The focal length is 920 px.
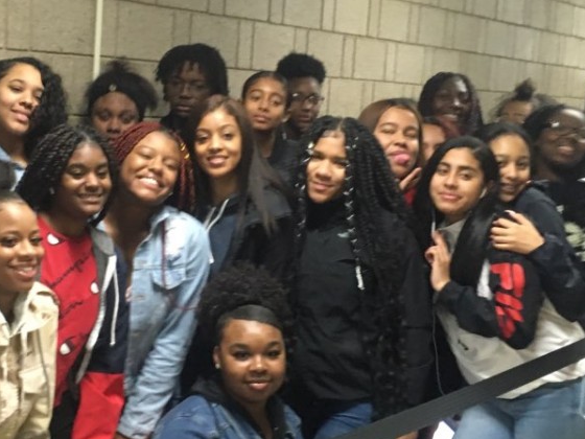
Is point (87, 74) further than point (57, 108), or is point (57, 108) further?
point (87, 74)

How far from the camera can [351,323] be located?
89.6 inches

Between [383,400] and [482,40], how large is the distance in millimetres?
3669

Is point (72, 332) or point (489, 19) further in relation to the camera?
point (489, 19)

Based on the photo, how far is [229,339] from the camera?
79.8 inches

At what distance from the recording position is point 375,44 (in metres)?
4.59

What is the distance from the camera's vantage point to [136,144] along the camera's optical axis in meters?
2.27

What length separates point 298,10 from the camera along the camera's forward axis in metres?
4.04

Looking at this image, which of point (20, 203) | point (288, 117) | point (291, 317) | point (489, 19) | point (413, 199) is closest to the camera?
point (20, 203)

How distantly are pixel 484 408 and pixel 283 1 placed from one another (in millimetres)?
2173

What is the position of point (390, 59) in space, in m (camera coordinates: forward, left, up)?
(4.72, -0.48, 0.81)

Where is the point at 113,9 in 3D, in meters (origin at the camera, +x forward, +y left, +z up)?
(3.15, 0.62, 0.73)

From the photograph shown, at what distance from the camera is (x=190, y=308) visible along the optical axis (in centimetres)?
224

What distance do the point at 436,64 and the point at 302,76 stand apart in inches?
65.0

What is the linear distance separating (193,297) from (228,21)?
1.74m

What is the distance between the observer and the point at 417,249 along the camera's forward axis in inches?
92.0

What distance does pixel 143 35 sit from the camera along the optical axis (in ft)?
10.8

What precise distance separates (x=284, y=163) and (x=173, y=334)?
89 centimetres

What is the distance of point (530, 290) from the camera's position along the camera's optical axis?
7.29 feet

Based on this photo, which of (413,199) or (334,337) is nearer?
(334,337)

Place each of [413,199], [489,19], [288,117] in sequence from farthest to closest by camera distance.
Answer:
[489,19]
[288,117]
[413,199]

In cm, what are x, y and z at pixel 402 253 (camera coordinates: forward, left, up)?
(231, -27, -8)

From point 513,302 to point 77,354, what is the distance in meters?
1.02
